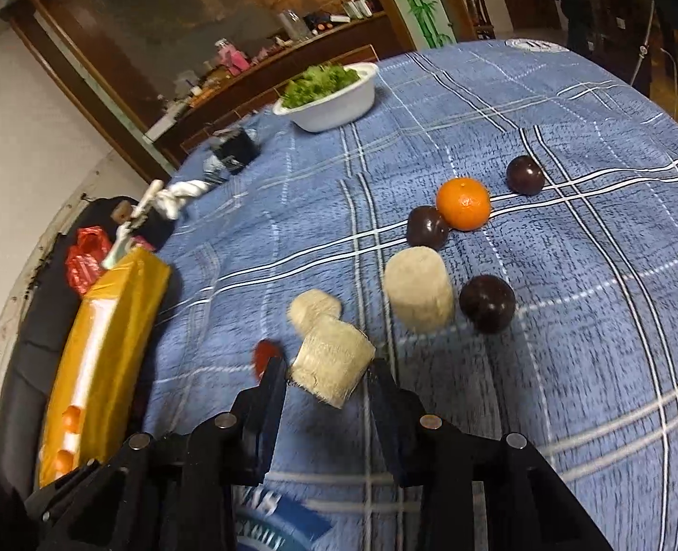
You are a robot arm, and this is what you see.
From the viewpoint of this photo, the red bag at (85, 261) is 68.6 centimeters away.
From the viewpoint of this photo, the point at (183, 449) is 6.3 centimeters away.
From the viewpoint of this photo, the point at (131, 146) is 120.9 centimeters away.
